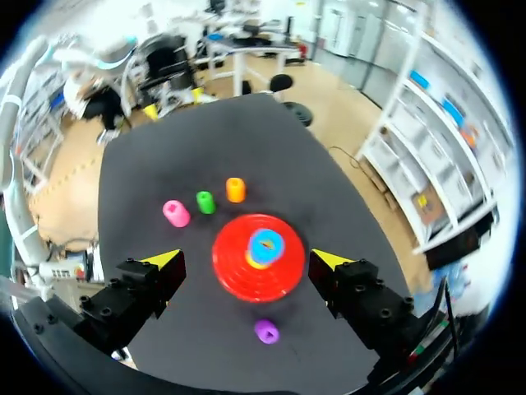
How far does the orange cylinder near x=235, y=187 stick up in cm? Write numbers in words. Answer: five centimetres
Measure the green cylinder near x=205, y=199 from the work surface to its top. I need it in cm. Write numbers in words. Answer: five centimetres
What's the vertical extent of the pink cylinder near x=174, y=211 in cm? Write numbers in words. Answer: five centimetres
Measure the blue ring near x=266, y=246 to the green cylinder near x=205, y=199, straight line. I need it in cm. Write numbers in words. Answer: sixteen centimetres
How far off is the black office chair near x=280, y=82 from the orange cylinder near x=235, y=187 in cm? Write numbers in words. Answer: one hundred twelve centimetres
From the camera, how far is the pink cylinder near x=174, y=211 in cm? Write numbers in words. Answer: thirty centimetres
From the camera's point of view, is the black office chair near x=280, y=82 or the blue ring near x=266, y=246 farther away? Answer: the black office chair
